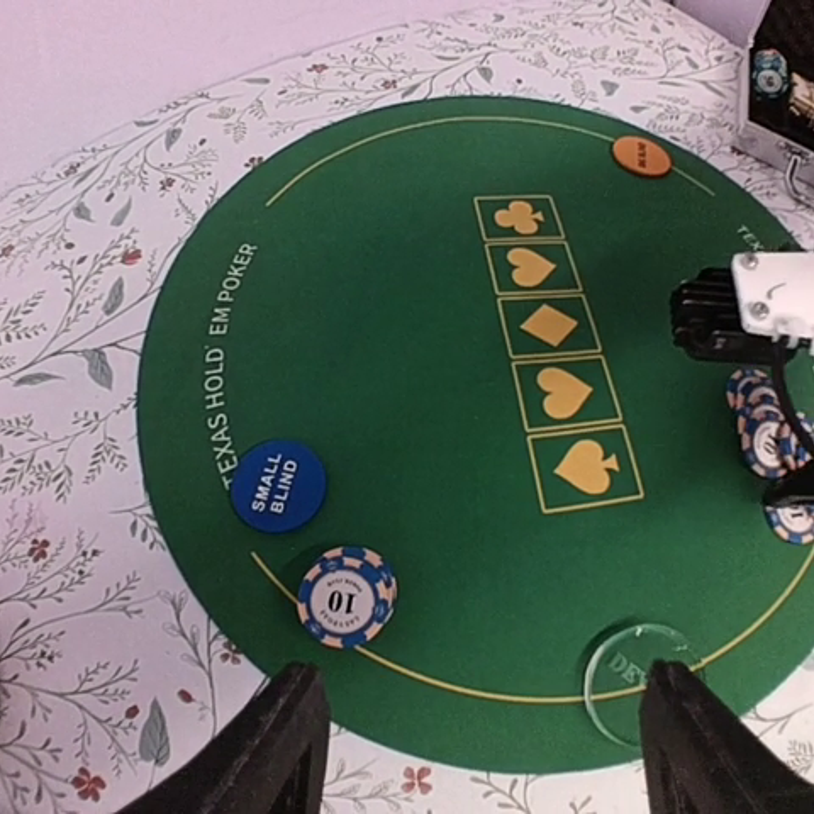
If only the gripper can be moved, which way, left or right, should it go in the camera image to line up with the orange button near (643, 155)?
Right

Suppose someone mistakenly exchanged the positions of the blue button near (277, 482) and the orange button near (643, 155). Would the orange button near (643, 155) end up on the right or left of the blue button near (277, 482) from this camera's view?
Left

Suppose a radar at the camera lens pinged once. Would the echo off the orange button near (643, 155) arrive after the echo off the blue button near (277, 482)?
Yes

